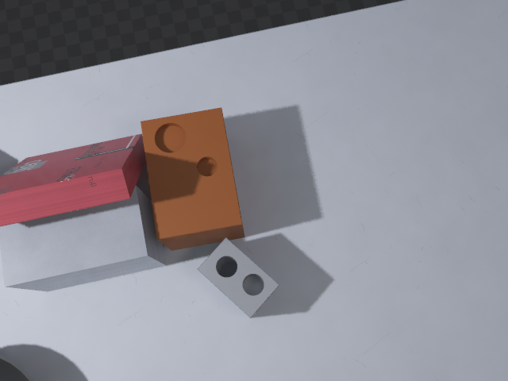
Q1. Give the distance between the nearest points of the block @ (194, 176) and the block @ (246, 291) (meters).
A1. 0.005 m

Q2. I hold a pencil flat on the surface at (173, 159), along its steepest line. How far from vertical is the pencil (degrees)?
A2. 90°

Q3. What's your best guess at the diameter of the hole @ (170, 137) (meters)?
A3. 0.029 m

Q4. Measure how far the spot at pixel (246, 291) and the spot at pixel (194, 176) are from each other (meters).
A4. 0.121 m

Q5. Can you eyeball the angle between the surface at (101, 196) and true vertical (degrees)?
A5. 59°

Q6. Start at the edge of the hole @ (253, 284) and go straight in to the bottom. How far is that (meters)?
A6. 0.030 m

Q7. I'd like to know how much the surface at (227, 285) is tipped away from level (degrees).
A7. 0°

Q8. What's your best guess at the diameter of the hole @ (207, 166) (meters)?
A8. 0.019 m

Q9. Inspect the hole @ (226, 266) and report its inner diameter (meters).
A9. 0.019 m

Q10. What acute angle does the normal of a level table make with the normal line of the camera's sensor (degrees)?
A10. 13°

